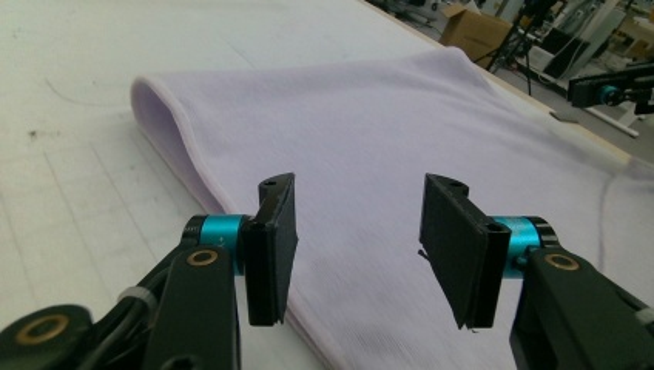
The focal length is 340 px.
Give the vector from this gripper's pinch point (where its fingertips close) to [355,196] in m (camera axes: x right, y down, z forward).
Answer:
(0.008, 0.000, 0.093)

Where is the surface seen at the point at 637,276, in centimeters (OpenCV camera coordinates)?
(21.3, 6.3, 22.8)

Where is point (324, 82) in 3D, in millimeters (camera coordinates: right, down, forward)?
(-2, -91, 296)

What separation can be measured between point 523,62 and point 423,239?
3.362 metres

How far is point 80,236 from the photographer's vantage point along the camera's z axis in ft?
0.456

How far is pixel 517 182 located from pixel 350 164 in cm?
15.0

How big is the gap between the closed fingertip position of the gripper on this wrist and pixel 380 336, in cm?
6.7

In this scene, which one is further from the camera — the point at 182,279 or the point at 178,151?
the point at 178,151

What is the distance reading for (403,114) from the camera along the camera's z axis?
305mm

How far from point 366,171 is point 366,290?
9.1cm

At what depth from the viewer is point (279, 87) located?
0.260 m

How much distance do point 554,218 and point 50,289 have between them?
0.996 feet

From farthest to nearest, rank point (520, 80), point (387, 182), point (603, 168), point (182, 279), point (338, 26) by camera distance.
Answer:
point (520, 80)
point (338, 26)
point (603, 168)
point (387, 182)
point (182, 279)

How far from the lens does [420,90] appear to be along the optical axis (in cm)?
36.1

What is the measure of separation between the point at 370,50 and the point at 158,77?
28.7 cm

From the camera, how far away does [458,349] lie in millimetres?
150

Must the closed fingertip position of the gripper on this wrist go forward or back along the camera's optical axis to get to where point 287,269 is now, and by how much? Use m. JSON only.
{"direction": "back", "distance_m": 0.025}

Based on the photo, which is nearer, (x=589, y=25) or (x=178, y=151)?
(x=178, y=151)

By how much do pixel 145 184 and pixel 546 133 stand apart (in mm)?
398

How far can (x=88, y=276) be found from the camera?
128mm

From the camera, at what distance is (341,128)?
25.8 cm

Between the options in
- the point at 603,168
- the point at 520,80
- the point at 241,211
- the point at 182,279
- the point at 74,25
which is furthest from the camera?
the point at 520,80

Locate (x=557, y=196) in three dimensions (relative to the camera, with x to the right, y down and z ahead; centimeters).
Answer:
(19.3, 1.0, 27.9)

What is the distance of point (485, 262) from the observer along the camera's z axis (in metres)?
0.072

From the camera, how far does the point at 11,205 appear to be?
14.0 centimetres

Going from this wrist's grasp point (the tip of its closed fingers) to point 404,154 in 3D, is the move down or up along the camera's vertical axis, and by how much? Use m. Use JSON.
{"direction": "up", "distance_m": 0.030}

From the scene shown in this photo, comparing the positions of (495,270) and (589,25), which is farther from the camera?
(589,25)
